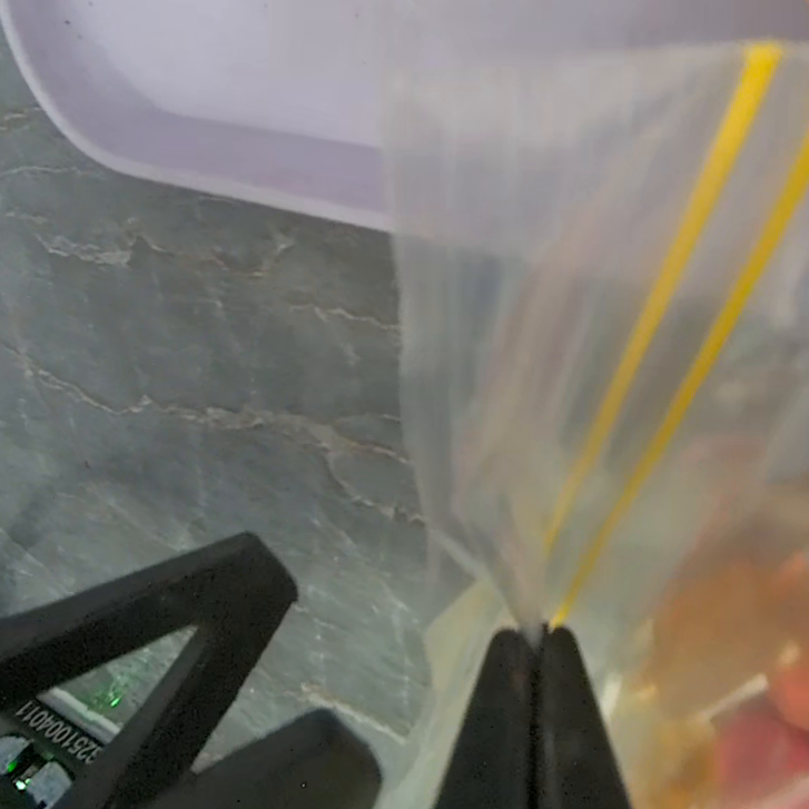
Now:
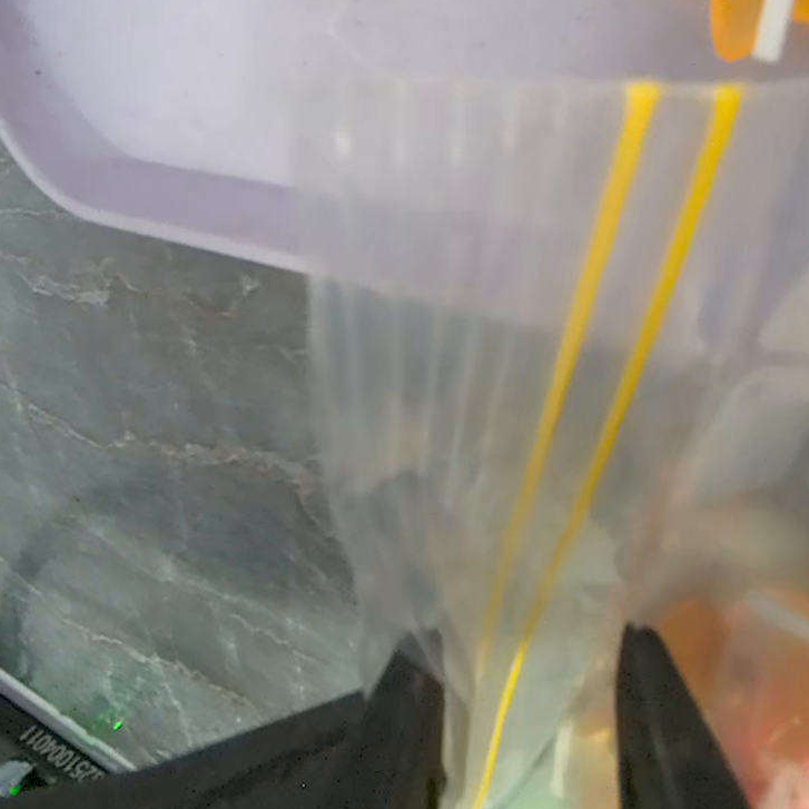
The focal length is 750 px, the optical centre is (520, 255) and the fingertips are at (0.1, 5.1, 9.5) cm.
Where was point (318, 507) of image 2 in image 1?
[349, 471]
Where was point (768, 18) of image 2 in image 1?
out of view
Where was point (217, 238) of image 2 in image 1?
[265, 192]
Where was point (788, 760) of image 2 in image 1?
out of view
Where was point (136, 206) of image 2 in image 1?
[173, 160]
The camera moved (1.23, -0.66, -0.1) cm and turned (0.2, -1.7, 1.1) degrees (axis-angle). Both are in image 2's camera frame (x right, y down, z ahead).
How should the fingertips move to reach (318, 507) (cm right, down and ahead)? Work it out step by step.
In image 1: (349, 471)
Lens distortion: small
Without the rotation = (349, 471) rotated by (-0.2, 1.7, -1.1) degrees = (376, 476)
Shift in x = 376 − 318 = 58 px
Pixels from centre = 376 − 520 = -144 px
Depth = (focal length × move right − pixels from centre × move ahead) ÷ shift = (750 × 1.23 − (-144) × (-0.1)) ÷ 58 = (922.5 − 14.4) ÷ 58 = 908.1 ÷ 58 = 15.7 cm
Right of the camera ≈ -4.2 cm
Down from the camera ≈ 4.9 cm
From the fingertips = (right, down, depth) − fingertips = (-4.2, 4.9, 15.7) − (0.1, 5.1, 9.5) = (-4.3, -0.2, 6.2) cm
Would closing now pinch that exact spot? no
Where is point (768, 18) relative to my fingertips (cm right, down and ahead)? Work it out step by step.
In image 1: out of view, so can't triangulate
Estimated depth ≈ 8.3 cm
Right of the camera ≈ 2.7 cm
Down from the camera ≈ -2.4 cm
From the fingertips = (right, down, depth) − fingertips = (2.7, -2.4, 8.3) − (0.1, 5.1, 9.5) = (2.6, -7.5, -1.2) cm
Would closing now pinch that exact spot? no
